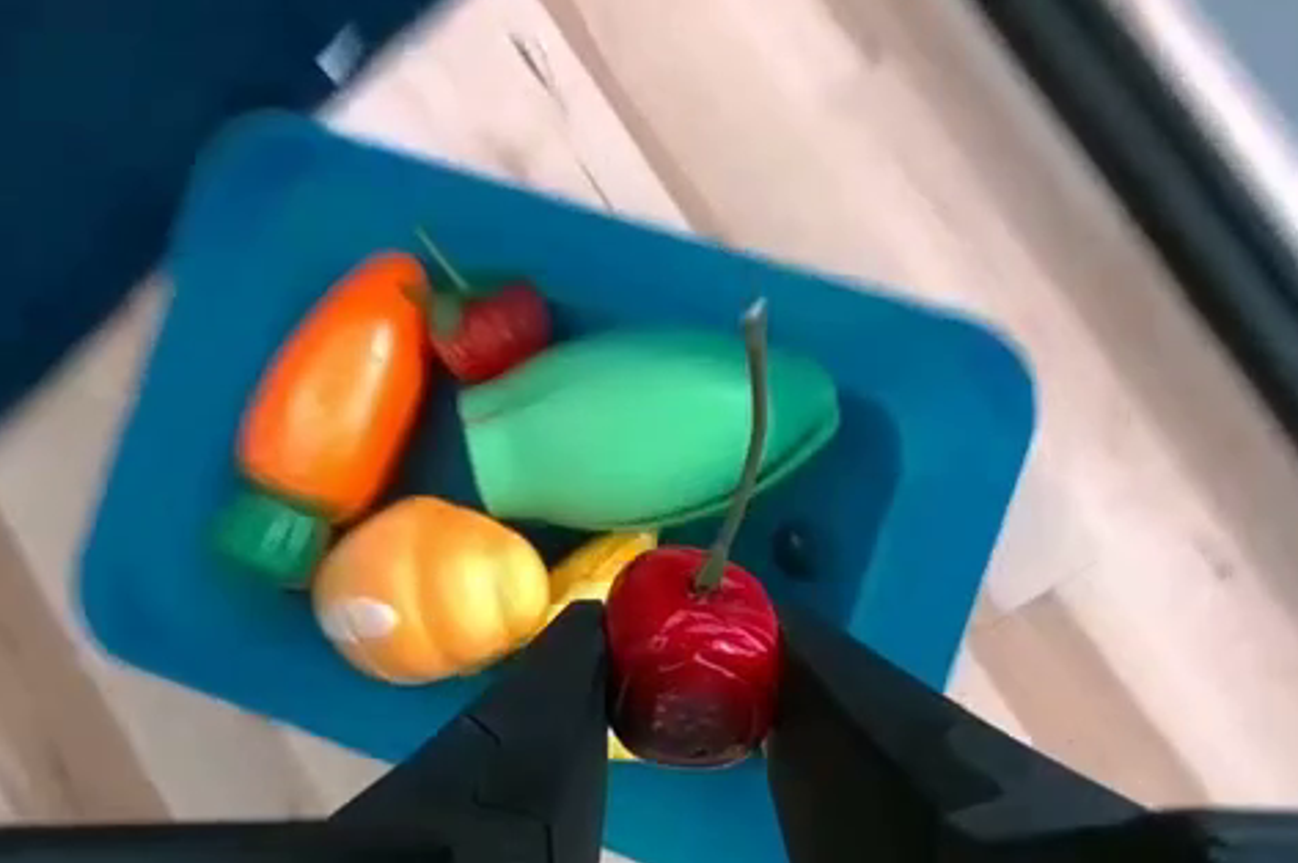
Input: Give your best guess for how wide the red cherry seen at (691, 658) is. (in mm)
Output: 17 millimeters
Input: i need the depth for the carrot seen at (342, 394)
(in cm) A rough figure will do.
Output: 23 centimeters
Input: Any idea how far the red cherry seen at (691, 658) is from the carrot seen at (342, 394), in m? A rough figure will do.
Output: 0.16 meters
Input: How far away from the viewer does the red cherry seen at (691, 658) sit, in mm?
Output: 90 millimeters
